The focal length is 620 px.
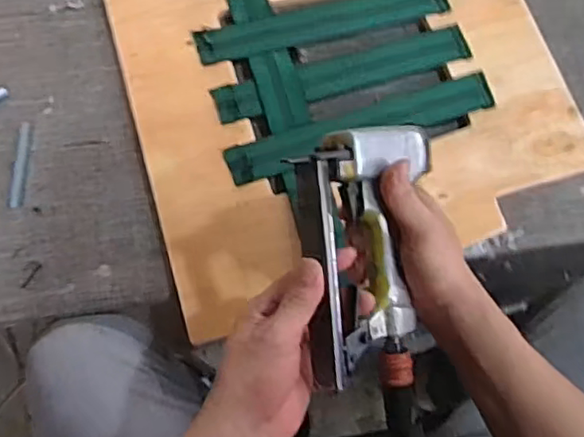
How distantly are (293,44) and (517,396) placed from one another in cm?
44.7

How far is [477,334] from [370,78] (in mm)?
348

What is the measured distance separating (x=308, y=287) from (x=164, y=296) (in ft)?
0.789

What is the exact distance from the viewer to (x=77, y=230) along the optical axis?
659 mm

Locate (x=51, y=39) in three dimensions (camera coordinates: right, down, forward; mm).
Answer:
(-283, -211, 729)

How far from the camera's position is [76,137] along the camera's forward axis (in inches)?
27.12

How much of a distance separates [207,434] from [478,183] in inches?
15.52

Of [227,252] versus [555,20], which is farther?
[555,20]

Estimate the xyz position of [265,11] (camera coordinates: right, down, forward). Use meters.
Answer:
(-0.031, -0.243, 0.728)

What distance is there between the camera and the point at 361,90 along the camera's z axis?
2.347 ft

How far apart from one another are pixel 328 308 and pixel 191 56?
378 mm

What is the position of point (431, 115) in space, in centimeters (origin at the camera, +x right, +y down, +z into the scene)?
(15.4, -11.3, 68.3)

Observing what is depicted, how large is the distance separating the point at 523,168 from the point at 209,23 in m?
0.387

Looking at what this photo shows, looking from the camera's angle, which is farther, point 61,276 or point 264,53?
point 264,53

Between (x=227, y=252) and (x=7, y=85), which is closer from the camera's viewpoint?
(x=227, y=252)

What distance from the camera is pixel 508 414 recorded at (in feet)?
1.567

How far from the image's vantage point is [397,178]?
0.466m

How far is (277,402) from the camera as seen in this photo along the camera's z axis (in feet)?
1.421

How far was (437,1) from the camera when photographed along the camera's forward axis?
0.726 metres

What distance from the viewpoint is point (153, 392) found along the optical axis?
24.09 inches

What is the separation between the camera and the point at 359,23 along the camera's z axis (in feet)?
2.391
